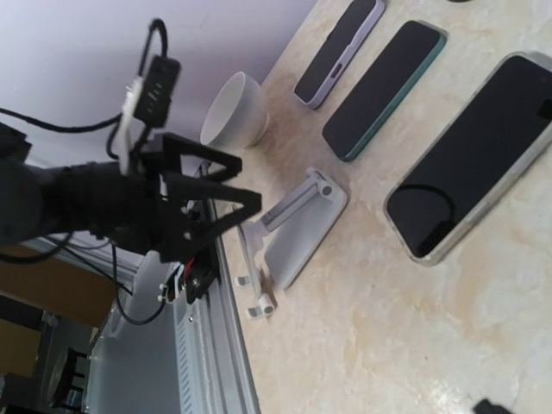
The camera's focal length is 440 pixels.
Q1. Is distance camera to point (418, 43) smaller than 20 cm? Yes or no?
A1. No

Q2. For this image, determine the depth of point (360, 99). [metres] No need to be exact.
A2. 0.42 m or so.

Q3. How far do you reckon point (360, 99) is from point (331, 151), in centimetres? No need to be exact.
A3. Straight line: 6 cm.

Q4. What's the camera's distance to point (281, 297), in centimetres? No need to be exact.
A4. Approximately 41 cm.

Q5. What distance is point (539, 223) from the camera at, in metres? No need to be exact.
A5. The camera is 0.22 m from point (539, 223).

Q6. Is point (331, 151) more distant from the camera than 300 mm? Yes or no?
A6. Yes

